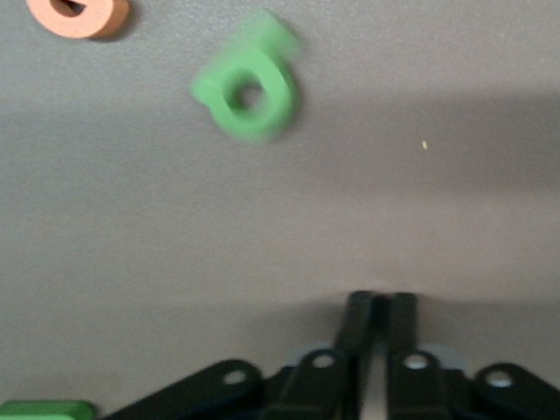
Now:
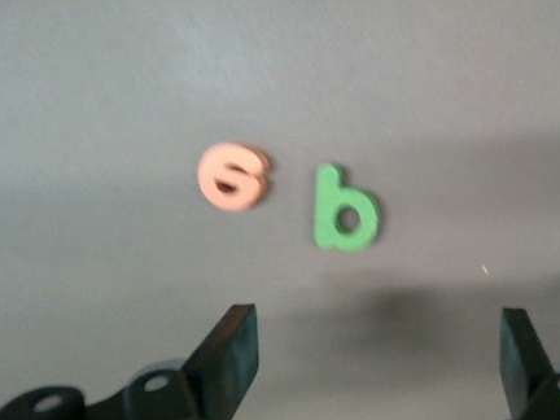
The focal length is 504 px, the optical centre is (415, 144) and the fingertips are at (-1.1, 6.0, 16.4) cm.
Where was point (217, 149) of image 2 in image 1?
out of view
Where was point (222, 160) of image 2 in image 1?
out of view
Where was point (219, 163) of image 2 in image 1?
out of view
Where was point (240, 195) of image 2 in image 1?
[84, 17]
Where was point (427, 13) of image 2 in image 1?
out of view
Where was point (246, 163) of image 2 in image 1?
out of view
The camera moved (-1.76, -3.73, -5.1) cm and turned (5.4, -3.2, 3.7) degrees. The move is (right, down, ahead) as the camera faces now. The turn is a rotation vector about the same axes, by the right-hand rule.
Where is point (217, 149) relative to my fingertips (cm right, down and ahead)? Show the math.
In image 1: out of view, so can't triangulate
Depth ≈ 19.5 cm
Right of the camera = (x - centre x) * depth / focal length = (217 - 415) * 19.5 / 504 = -7.7 cm
Down from the camera = (y - centre y) * depth / focal length = (149 - 144) * 19.5 / 504 = 0.2 cm
Offset = (right, down, depth) - fingertips = (-7.7, 0.2, 19.5) - (-1.1, 6.0, 16.4) = (-6.6, -5.8, 3.1) cm
Between the fingers? no
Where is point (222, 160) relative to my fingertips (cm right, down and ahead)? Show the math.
In image 1: out of view, so can't triangulate
Depth ≈ 19.5 cm
Right of the camera = (x - centre x) * depth / focal length = (222 - 415) * 19.5 / 504 = -7.5 cm
Down from the camera = (y - centre y) * depth / focal length = (160 - 144) * 19.5 / 504 = 0.6 cm
Offset = (right, down, depth) - fingertips = (-7.5, 0.6, 19.5) - (-1.1, 6.0, 16.4) = (-6.4, -5.4, 3.1) cm
Between the fingers? no
